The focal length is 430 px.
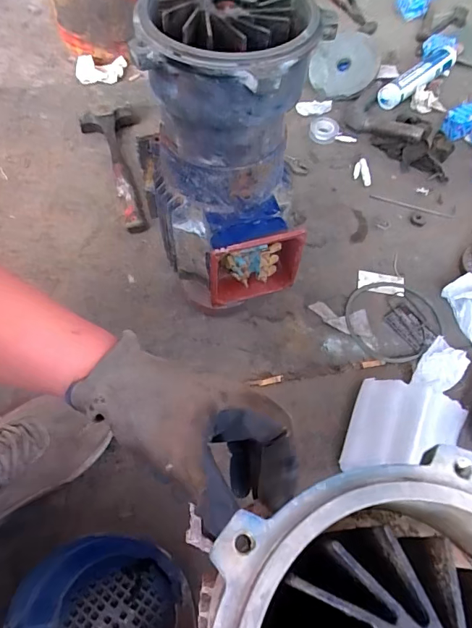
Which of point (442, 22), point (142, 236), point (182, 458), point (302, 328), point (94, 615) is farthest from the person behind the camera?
point (442, 22)

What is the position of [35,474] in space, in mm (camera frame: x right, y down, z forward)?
(-237, 189, 511)

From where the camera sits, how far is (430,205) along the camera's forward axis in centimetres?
85.7

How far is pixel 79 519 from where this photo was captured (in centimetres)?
56.3

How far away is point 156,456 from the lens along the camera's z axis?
0.927ft

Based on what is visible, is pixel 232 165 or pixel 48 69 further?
pixel 48 69

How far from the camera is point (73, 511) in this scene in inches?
22.33

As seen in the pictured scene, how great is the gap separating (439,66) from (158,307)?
2.854 ft

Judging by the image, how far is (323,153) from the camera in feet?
3.008

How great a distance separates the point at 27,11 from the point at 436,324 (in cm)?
124.8

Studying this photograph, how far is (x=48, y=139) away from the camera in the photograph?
897mm

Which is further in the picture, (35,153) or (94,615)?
(35,153)

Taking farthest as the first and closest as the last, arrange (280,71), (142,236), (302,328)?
1. (142,236)
2. (302,328)
3. (280,71)

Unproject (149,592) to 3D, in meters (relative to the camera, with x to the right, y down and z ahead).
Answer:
(-0.106, 0.341, 0.530)

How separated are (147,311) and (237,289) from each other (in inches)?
9.87

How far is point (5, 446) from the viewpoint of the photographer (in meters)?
0.502

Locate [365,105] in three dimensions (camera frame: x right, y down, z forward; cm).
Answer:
(29.3, -47.1, 97.3)

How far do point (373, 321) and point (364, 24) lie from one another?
2.861 feet

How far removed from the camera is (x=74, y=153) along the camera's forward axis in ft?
2.910

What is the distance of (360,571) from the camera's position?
0.548 feet

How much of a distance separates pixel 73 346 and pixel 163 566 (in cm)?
36.7

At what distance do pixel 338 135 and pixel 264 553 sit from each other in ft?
3.006

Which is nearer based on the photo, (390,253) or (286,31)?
(286,31)
